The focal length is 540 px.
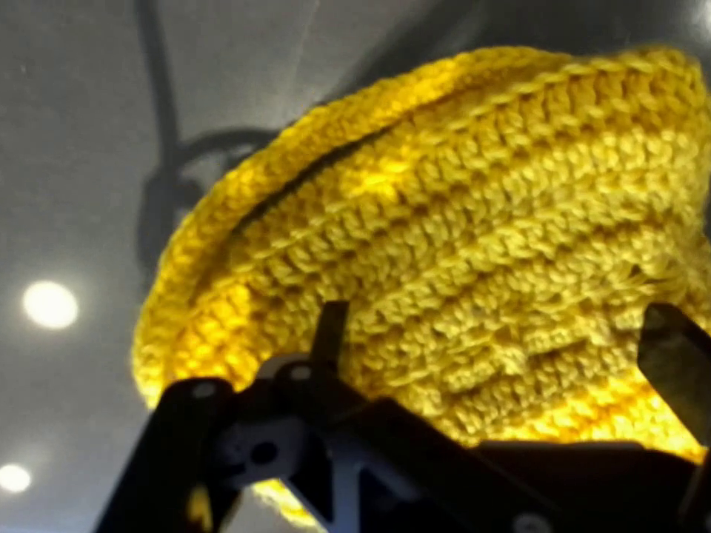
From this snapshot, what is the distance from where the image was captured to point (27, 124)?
0.626 ft

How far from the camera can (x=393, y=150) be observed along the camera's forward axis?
0.475ft

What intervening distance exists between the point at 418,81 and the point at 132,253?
121mm

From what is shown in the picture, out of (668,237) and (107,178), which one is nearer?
(668,237)

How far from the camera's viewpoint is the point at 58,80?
185 millimetres

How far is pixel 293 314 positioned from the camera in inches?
6.15

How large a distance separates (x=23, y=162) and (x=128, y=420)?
106 mm

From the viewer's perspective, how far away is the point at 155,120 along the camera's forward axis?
187 mm

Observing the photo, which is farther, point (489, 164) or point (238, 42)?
point (238, 42)

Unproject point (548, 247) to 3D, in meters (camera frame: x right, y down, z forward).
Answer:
(0.053, -0.005, 0.147)

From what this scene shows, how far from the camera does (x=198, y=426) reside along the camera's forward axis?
0.325 feet

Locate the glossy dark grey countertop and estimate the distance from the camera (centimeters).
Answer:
(21, 207), 20.1 centimeters

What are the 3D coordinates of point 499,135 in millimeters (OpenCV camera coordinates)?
(38, -34, 140)

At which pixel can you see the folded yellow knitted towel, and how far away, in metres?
[486,223], 0.146 metres

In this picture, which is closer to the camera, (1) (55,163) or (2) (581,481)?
(2) (581,481)

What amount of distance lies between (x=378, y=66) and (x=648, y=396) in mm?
131

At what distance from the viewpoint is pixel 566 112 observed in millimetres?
137

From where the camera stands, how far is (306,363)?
11.9 cm

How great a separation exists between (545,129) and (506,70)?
20mm
